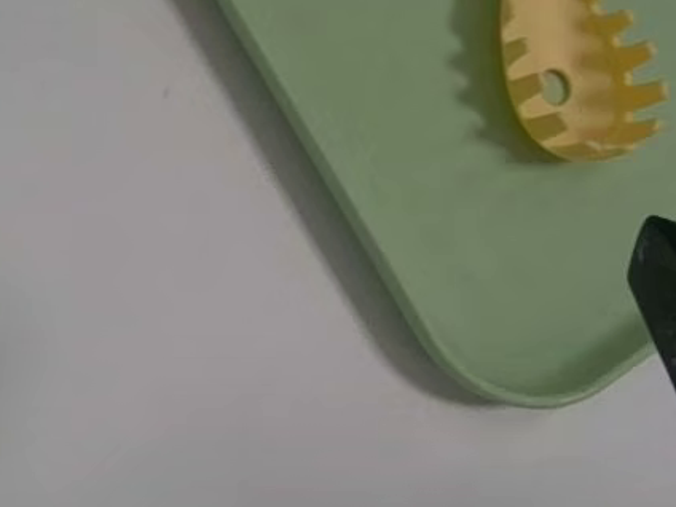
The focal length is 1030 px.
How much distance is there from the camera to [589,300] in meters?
0.29

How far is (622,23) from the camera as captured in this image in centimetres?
28.4

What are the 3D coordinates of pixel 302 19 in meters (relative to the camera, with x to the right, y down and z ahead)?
(-0.010, -0.061, 0.271)

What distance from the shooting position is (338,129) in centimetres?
26.9

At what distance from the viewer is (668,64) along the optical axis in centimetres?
30.7

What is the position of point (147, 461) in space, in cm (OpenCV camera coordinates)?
(-4.6, 5.0, 24.1)

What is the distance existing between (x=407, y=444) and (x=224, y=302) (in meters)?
0.06

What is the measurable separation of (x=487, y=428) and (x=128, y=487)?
0.09 metres

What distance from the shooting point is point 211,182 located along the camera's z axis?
25.7 centimetres

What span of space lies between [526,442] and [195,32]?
13.6cm

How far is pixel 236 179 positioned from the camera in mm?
260

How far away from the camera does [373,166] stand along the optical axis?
0.888ft

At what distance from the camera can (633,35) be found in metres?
0.30

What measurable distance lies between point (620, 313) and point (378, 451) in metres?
0.08

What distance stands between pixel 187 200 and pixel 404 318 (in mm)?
63

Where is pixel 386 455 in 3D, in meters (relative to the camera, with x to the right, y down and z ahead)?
(0.011, 0.051, 0.262)

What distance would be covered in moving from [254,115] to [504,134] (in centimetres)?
6.8

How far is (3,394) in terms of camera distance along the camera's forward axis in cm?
23.2
